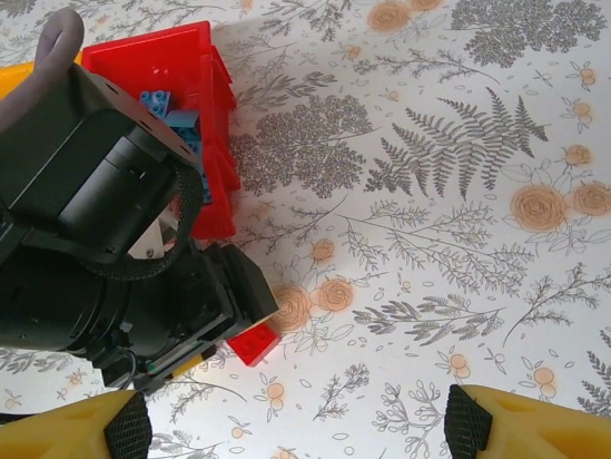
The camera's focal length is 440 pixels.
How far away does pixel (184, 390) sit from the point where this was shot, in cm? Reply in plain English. In this image, the depth of pixel (184, 390) is roughly 34.4 centimetres.
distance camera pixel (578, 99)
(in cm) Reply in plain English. In camera coordinates, pixel (578, 99) has a depth of 37.8 centimetres.
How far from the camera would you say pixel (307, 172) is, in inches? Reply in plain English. Pixel (307, 172) sits 15.6 inches from the camera.
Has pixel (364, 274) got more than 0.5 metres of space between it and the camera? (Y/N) N
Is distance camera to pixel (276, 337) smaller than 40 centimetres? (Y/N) Y
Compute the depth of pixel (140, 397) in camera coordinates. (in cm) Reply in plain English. The depth of pixel (140, 397) is 8.9 centimetres.
